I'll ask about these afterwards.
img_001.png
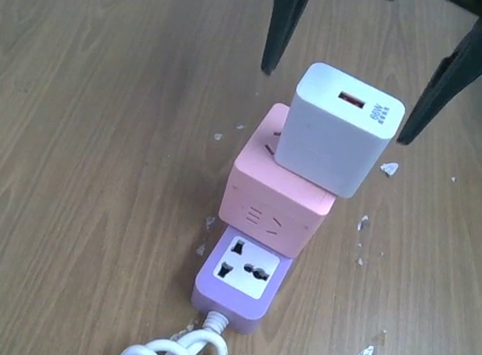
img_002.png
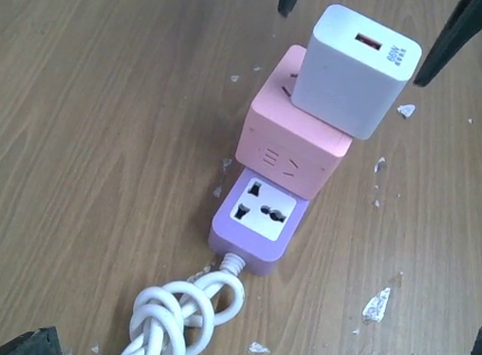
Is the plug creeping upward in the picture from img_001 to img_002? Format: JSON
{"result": "yes"}

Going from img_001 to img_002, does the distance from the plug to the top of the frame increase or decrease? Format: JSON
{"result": "decrease"}

